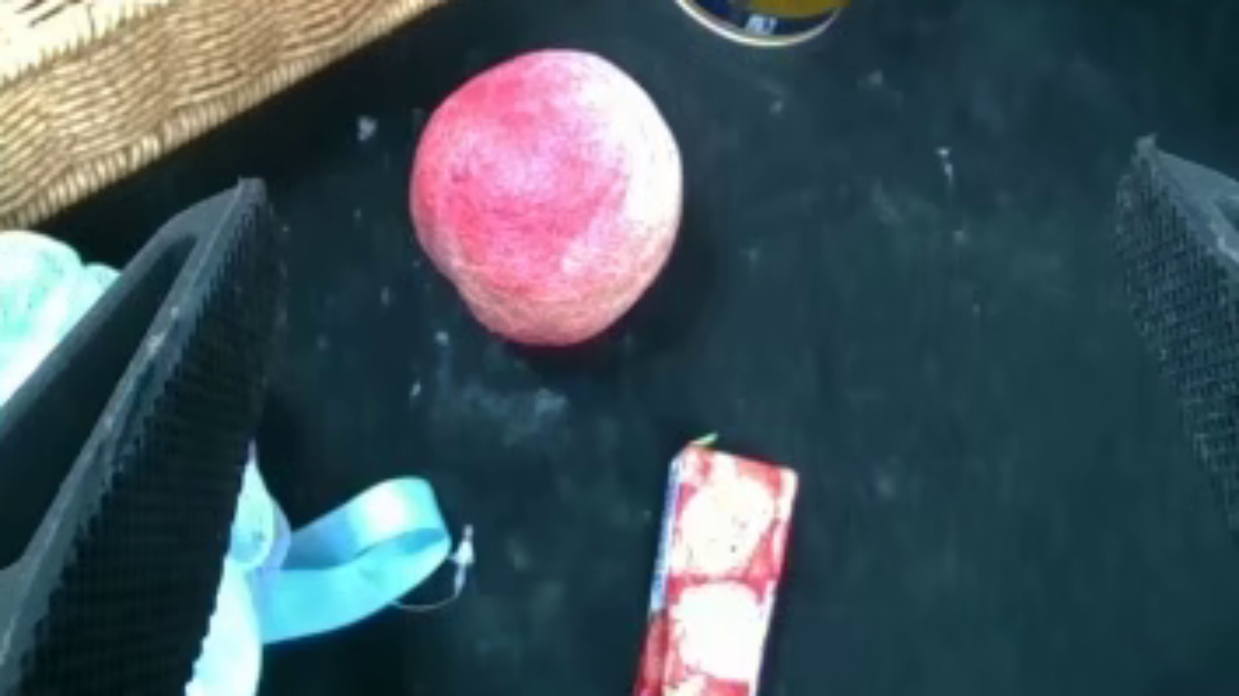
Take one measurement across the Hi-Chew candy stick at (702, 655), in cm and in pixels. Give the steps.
True size: about 2.7 cm
Opposite edges: (646, 646), (759, 666)
Apparent size = sqrt((759 - 646)^2 + (666 - 646)^2) = 115 px
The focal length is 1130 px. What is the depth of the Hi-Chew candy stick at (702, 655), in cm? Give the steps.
Distance = focal length * true size / apparent size = 1130 * 2.7 / 115 = 26.5 cm
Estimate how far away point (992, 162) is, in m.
0.36
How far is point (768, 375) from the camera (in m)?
0.31
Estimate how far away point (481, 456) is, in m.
0.29
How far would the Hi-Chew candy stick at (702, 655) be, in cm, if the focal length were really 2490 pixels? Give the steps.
Distance = focal length * true size / apparent size = 2490 * 2.7 / 115 = 58.5 cm
